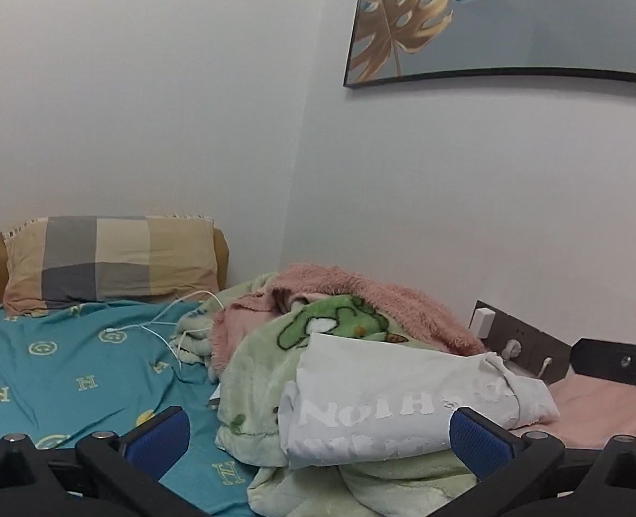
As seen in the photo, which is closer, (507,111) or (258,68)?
(507,111)

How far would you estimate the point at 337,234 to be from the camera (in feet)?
4.386

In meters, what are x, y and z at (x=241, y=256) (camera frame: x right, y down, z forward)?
(-0.301, -0.011, 1.586)

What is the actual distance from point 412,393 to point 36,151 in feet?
4.526

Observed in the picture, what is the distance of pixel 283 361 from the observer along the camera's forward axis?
0.599 m

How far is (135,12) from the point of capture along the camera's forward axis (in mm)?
1156

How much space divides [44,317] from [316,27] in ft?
4.776

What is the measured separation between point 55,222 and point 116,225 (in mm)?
213

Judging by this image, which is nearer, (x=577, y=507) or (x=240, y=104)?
(x=577, y=507)

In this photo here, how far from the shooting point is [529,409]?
350 millimetres

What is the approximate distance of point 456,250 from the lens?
92.8cm

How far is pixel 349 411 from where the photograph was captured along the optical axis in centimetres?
42.2

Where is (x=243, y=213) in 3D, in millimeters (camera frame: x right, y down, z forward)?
(-286, -180, 1556)

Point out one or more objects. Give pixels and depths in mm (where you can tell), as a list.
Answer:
- fuzzy pink blanket (371,300): 711 mm
- folded white shirt (404,407): 407 mm
- green cartoon blanket (262,387): 611 mm
- white cable (147,327)
- checked pillow (110,262): 1100 mm
- teal bed sheet (62,369): 708 mm

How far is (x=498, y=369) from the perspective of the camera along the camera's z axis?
44.5cm

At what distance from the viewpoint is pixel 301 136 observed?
1560mm

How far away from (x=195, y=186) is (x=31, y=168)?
0.619 m

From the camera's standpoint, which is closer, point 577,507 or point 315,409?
point 577,507
